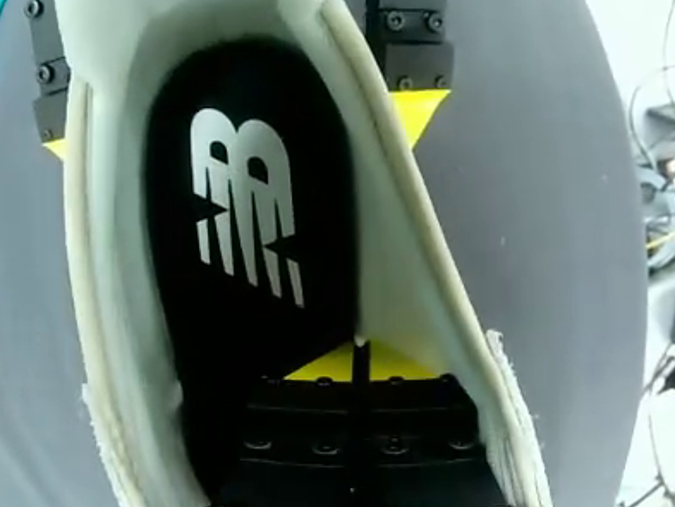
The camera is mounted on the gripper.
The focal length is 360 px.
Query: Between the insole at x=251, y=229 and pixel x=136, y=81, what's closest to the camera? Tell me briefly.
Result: Weighing the insole at x=251, y=229 against pixel x=136, y=81 for camera distance, the nearer is pixel x=136, y=81.
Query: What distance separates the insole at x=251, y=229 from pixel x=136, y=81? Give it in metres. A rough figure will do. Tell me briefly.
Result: Straight-line distance, the insole at x=251, y=229 to pixel x=136, y=81: 0.06 metres.
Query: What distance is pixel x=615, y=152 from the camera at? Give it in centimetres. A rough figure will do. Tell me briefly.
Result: The distance between the lens and pixel x=615, y=152 is 15 centimetres.
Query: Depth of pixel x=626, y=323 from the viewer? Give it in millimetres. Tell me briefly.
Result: Measured from the camera, pixel x=626, y=323 is 161 millimetres away.
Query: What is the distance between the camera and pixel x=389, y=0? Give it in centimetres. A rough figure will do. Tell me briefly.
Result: From the viewpoint of this photo, pixel x=389, y=0 is 8 centimetres away.
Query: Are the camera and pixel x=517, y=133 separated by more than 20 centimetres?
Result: no
